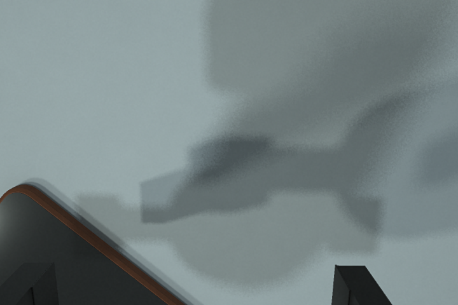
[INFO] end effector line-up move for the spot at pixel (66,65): 6.5 centimeters left, 8.0 centimeters up
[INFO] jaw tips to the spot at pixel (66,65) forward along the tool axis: 6.1 centimeters
